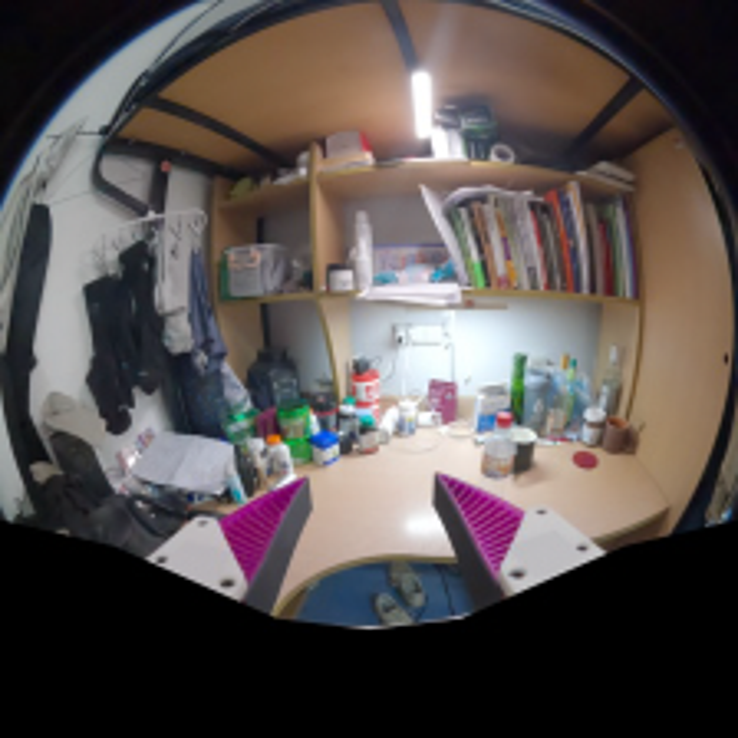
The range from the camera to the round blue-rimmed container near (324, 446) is 77.7 cm.
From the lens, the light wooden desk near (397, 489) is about 67.4 cm away.
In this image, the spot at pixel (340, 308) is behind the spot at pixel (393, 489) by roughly 28.5 cm.
